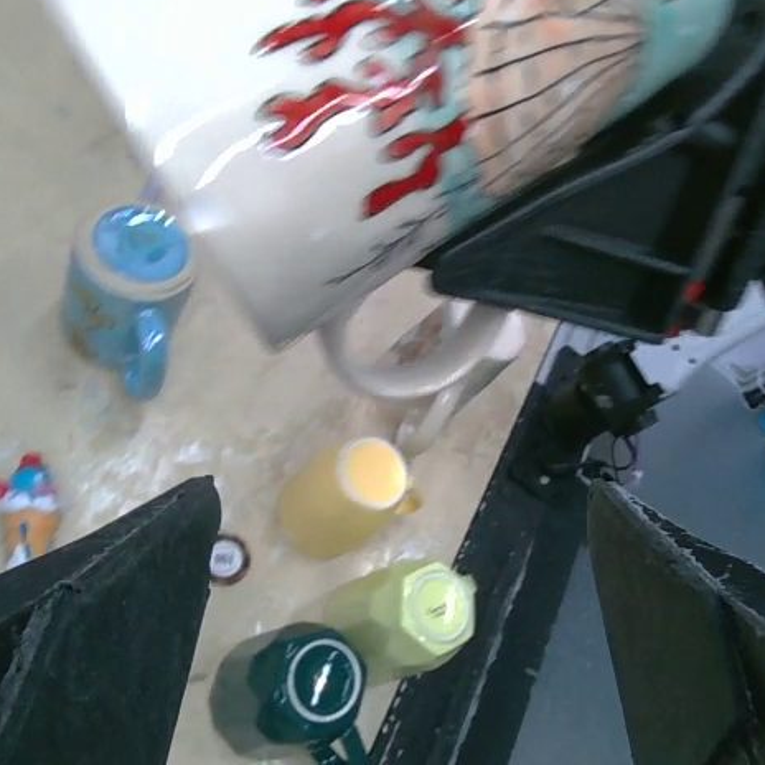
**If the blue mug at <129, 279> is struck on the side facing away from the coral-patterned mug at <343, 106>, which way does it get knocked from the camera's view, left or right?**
right

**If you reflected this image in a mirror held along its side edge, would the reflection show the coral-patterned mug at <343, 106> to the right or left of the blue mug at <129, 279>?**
left

